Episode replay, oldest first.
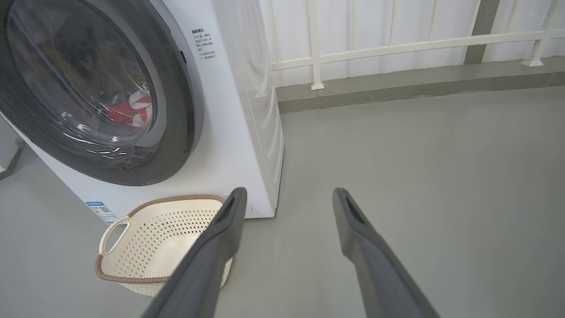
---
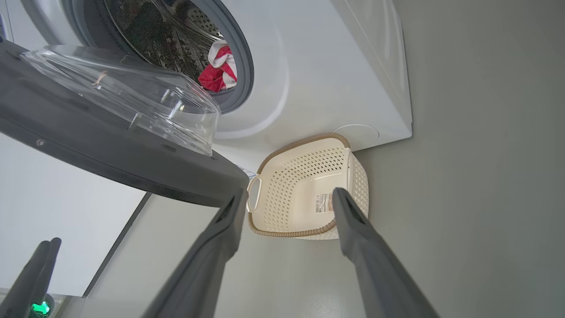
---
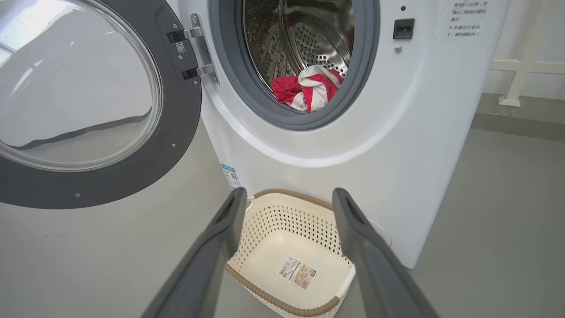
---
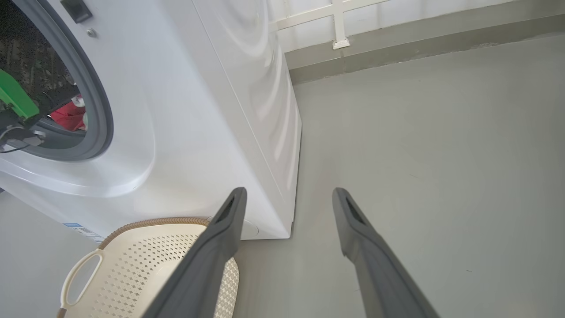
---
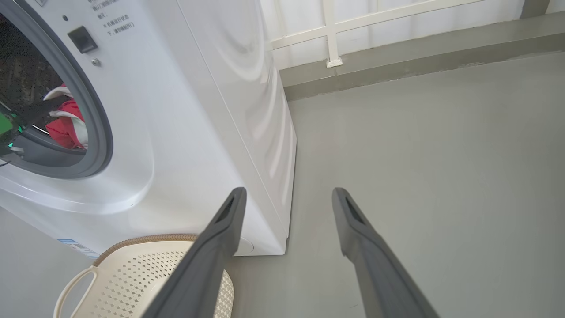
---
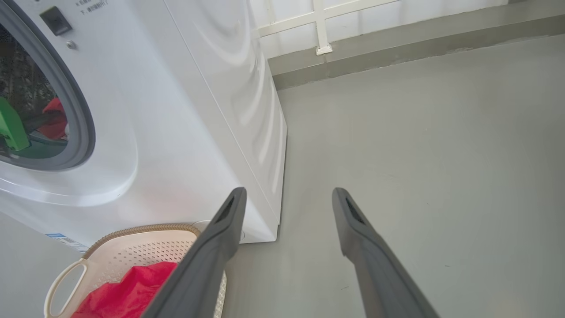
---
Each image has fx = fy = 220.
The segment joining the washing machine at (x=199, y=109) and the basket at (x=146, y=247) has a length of 380 mm.
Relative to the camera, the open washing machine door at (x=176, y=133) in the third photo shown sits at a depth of 484 mm.
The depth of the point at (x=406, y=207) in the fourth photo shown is 464 mm.
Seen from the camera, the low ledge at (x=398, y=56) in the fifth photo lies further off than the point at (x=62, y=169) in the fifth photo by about 569 mm.
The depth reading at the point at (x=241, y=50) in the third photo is 489 mm.
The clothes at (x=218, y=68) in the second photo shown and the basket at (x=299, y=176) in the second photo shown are 364 mm apart.
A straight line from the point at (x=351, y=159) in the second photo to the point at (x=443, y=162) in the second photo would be 194 mm long.
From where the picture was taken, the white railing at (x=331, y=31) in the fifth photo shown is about 960 mm away.
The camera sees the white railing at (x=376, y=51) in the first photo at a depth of 1168 mm.
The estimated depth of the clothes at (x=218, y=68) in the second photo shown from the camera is 503 mm.
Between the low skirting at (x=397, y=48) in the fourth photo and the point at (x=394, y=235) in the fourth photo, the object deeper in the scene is the low skirting at (x=397, y=48) in the fourth photo.
